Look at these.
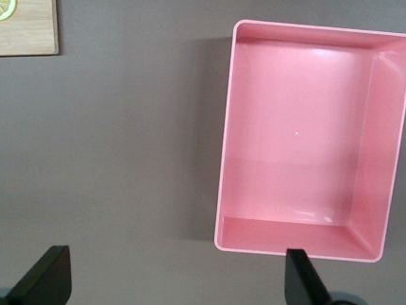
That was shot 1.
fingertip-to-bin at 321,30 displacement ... Right 0.173m, then up 0.145m, then forward 0.352m
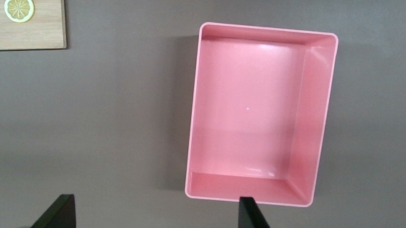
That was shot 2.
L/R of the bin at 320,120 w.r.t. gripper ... Right
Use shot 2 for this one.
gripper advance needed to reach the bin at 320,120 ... 0.343m
